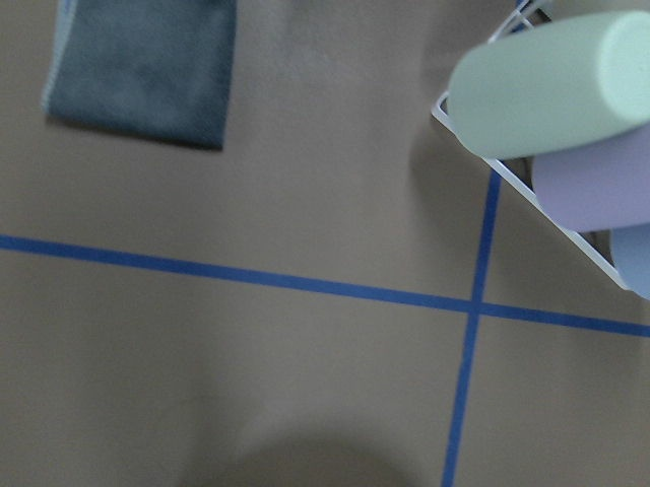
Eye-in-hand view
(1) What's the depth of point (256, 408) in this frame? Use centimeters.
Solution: About 35.4 cm from the camera.
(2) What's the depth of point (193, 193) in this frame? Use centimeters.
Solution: About 34.9 cm from the camera.
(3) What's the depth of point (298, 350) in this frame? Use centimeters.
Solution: About 35.8 cm from the camera.
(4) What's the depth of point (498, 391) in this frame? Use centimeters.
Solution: About 37.9 cm from the camera.
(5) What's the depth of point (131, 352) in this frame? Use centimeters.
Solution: About 34.3 cm from the camera.
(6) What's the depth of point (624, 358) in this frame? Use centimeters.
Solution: About 39.3 cm from the camera.
